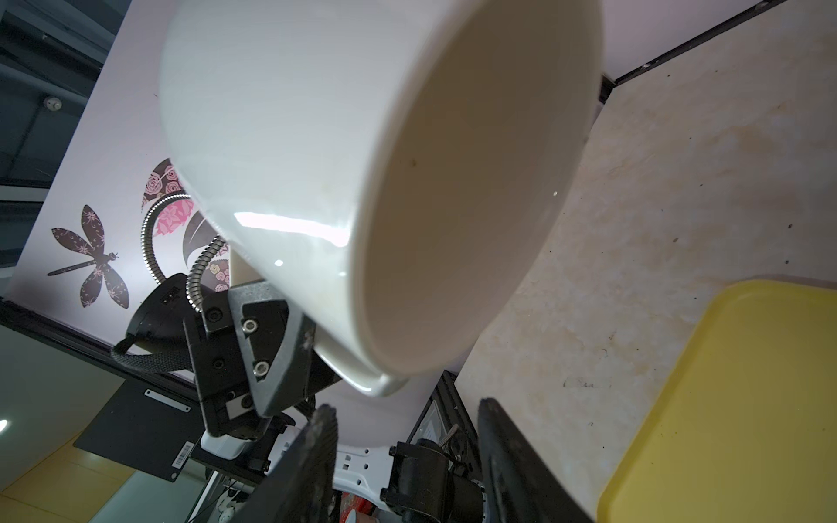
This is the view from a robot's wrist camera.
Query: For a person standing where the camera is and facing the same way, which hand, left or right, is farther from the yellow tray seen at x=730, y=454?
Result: left
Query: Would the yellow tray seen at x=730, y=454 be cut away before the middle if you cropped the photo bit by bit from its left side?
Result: no
